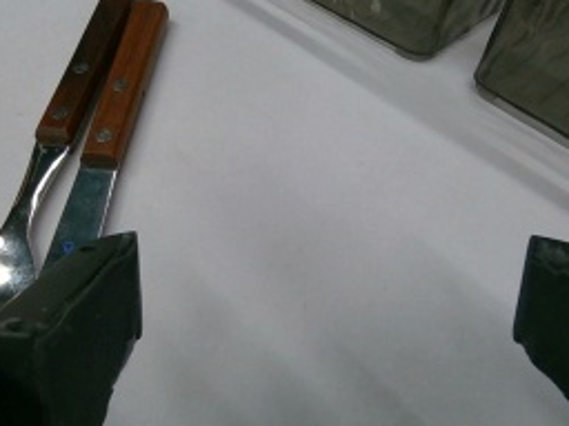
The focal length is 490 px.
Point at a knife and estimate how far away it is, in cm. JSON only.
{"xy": [81, 220], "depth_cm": 15.2}
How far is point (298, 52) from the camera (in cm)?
21.6
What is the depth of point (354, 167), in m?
0.17
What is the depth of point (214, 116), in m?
0.19
